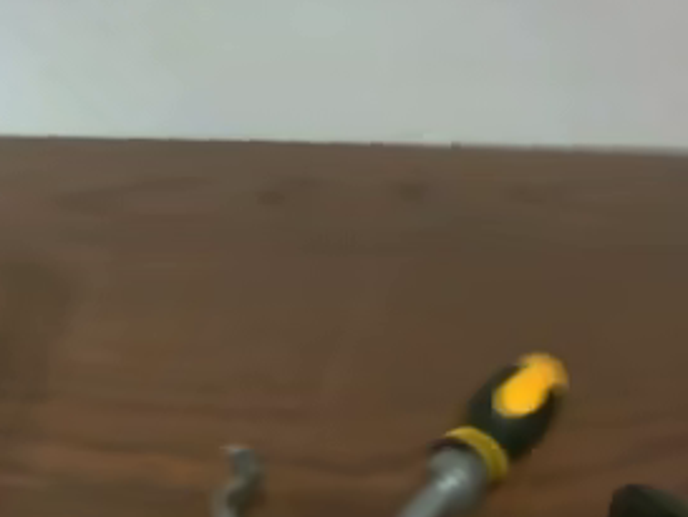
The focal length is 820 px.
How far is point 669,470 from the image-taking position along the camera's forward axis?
358 mm

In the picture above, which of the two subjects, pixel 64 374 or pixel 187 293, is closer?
pixel 64 374

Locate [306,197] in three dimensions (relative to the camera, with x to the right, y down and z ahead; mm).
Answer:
(-27, -40, 538)

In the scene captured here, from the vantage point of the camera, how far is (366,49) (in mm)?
557

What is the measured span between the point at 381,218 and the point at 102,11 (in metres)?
0.232

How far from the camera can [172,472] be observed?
1.067 ft

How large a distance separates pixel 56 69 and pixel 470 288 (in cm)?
31.8

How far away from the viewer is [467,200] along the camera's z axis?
0.554 meters

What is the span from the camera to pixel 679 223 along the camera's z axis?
548mm

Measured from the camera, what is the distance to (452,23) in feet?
1.814

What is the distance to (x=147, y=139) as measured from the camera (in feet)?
1.954

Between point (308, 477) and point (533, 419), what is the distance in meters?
0.094

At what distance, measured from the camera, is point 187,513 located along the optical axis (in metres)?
0.309

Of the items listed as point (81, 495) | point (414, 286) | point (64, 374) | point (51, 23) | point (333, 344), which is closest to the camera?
point (81, 495)

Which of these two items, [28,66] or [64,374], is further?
[28,66]

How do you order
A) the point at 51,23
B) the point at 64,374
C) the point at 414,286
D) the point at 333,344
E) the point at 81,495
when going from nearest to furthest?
1. the point at 81,495
2. the point at 64,374
3. the point at 333,344
4. the point at 414,286
5. the point at 51,23

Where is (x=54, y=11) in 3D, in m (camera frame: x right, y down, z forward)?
(-0.195, -0.168, 0.527)

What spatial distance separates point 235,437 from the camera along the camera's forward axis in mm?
346

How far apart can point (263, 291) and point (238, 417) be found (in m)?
0.101

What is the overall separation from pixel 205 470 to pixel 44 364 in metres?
0.103

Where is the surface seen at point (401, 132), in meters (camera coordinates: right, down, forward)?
(0.038, -0.089, 0.592)

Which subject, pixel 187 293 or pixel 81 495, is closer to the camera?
pixel 81 495

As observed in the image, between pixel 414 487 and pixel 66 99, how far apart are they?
1.242 ft
